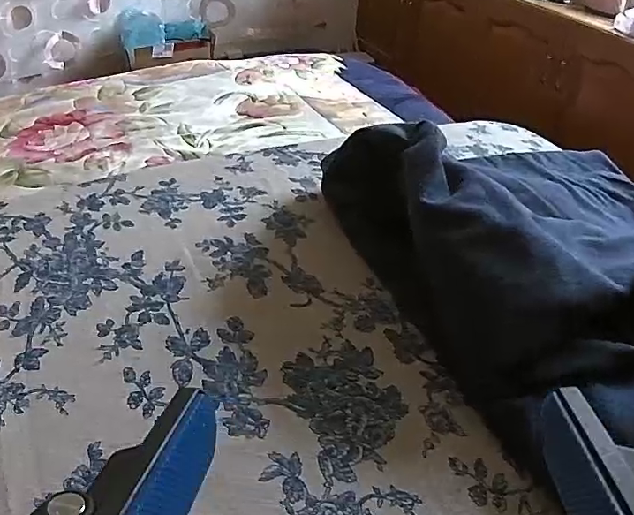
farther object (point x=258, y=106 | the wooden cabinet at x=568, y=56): the wooden cabinet at x=568, y=56
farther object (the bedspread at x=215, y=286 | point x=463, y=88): point x=463, y=88
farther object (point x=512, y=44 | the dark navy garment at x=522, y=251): point x=512, y=44
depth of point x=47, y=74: 172.1 cm
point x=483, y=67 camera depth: 164.4 cm
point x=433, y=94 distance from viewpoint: 188.2 cm
